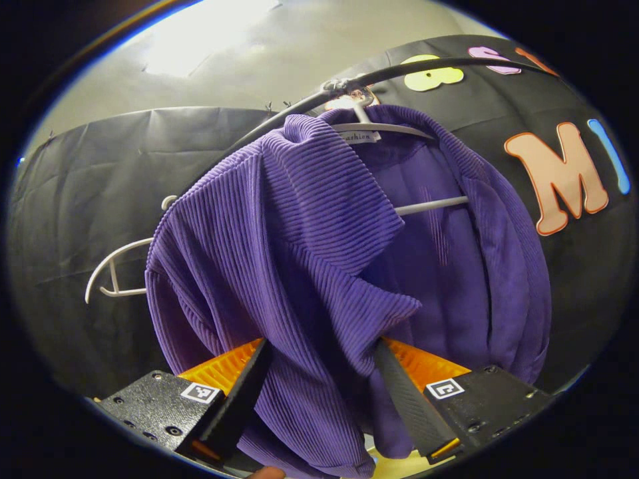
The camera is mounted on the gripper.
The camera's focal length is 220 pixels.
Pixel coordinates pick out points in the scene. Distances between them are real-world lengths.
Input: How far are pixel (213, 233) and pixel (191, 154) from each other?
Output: 699 millimeters
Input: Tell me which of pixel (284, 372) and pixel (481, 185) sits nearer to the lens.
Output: Pixel (284, 372)
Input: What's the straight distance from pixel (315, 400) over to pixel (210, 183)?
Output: 172 millimeters
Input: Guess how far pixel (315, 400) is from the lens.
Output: 100 millimeters
